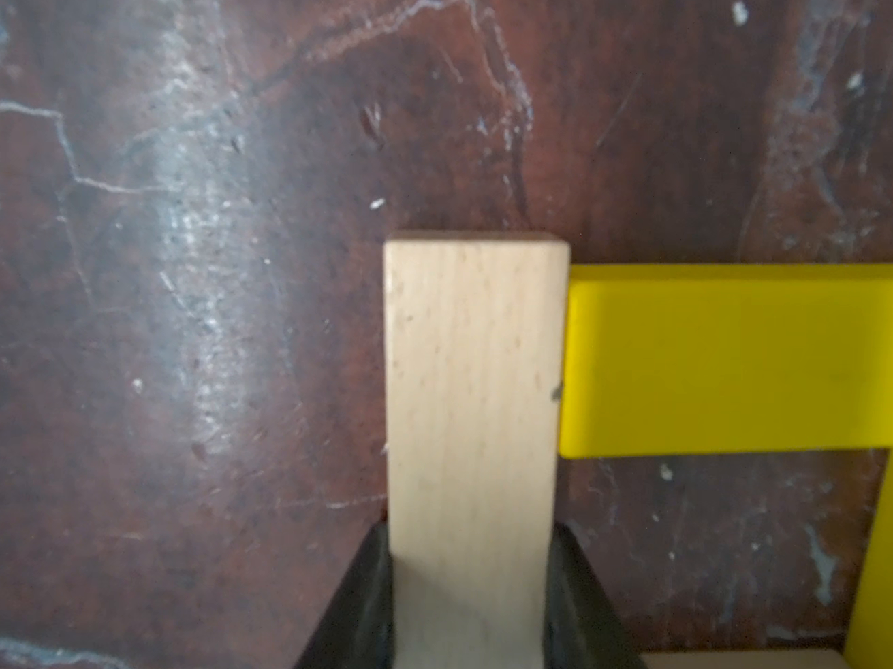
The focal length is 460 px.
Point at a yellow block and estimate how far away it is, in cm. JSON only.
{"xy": [713, 358], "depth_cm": 7.8}
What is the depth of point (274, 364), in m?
0.088
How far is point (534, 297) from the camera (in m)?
0.073
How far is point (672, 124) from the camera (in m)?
0.084
